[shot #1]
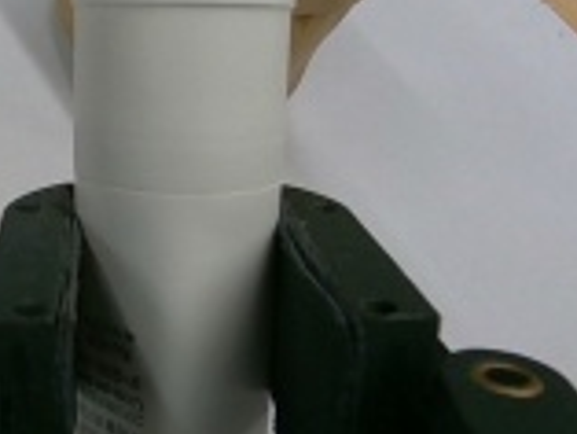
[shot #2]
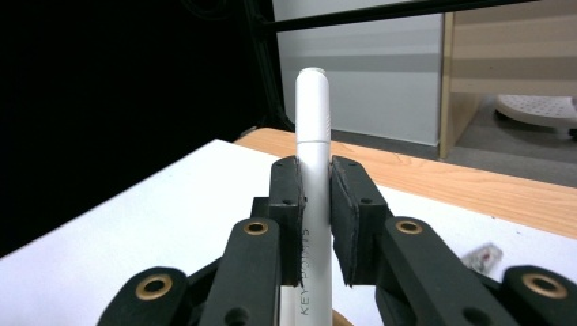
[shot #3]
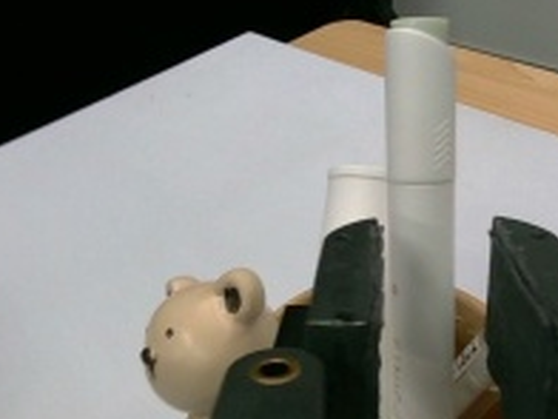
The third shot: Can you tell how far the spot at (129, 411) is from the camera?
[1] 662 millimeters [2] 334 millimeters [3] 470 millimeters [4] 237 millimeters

4

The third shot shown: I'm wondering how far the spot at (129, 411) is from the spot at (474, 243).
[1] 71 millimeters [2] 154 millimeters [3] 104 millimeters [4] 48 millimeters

2

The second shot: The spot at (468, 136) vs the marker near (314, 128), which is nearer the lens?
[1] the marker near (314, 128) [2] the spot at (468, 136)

1

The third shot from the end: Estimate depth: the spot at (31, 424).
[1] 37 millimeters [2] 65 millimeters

2

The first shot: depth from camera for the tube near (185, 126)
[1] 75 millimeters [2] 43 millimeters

1

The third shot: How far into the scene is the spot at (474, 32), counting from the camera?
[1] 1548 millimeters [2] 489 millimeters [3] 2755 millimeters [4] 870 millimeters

1

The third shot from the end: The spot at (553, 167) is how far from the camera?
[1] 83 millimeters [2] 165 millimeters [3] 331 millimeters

3

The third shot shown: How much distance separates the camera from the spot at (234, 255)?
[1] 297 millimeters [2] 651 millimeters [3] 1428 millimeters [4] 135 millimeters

1

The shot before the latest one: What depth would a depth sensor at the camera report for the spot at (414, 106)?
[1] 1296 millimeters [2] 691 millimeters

1

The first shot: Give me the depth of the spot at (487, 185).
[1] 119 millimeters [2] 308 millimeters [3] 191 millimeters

2

